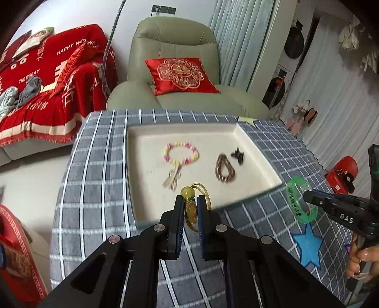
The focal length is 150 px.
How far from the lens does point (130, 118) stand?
0.361 m

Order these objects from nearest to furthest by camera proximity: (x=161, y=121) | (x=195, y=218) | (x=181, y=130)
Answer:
(x=195, y=218) < (x=181, y=130) < (x=161, y=121)

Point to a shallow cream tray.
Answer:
[147, 194]

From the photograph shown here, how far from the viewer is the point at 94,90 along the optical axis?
56.3cm

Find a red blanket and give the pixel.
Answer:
(47,90)

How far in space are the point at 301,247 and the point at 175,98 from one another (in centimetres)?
79.3

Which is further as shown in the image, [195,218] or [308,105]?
[308,105]

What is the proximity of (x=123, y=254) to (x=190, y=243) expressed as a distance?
5.67 inches

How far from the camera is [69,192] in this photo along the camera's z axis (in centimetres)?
18.1

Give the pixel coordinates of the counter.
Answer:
(95, 171)

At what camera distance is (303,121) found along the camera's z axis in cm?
169.3

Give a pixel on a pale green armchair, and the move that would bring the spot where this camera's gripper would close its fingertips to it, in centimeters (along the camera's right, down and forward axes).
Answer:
(175, 47), offset (-12.2, -93.4, 75.7)

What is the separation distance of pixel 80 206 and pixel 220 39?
5.315 ft

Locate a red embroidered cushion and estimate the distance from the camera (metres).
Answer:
[181, 76], 0.784 metres

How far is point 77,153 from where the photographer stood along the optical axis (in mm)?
237

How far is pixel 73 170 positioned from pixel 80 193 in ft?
0.181

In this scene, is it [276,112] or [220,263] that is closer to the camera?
[220,263]

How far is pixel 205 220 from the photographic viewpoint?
0.087 m

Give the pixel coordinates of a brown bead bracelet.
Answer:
(224,168)

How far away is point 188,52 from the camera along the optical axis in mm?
934

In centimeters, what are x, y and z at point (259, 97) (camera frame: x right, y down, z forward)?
(67.9, -64.5, 125.1)

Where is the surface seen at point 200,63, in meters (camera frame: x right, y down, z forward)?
(0.071, -0.749, 0.926)

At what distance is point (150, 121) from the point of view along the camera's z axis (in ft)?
1.216
